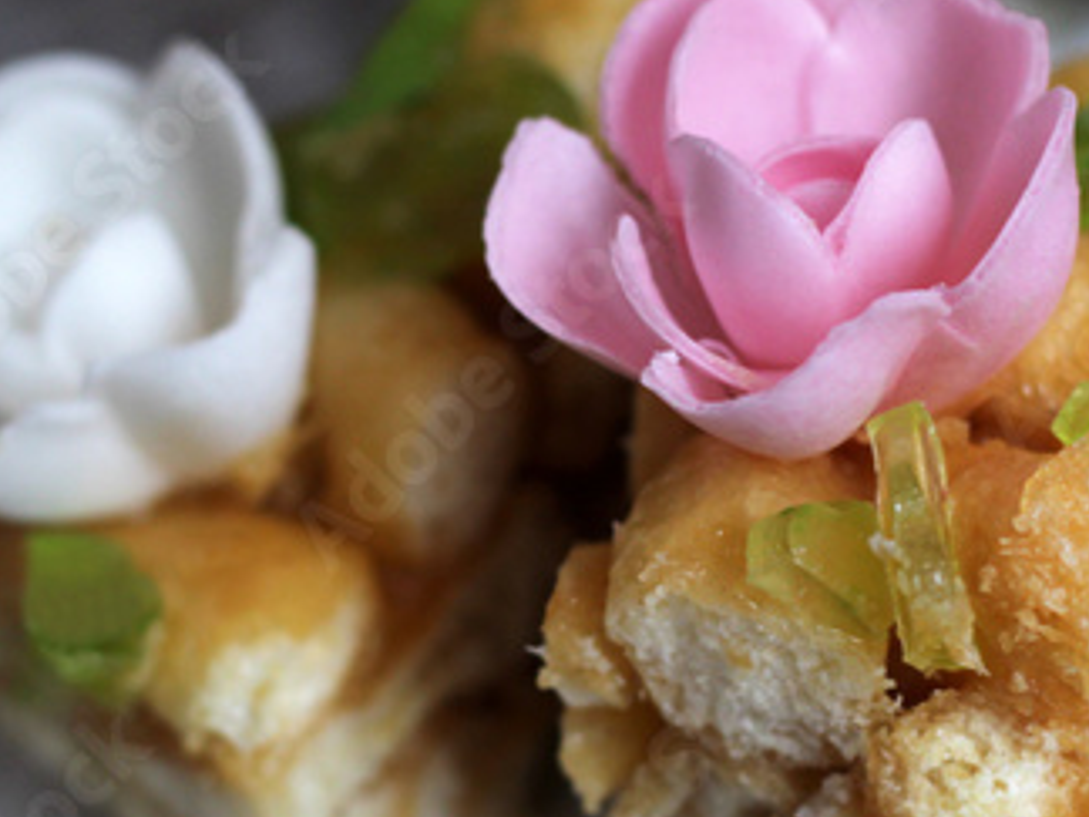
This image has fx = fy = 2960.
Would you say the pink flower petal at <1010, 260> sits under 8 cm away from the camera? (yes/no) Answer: no
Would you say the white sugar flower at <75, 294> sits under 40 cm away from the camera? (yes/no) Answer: yes
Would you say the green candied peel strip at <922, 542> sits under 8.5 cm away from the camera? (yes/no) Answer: no
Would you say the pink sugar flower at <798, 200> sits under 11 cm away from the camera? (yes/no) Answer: no
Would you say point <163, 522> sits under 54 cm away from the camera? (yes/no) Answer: yes
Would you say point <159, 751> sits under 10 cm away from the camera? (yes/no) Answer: no
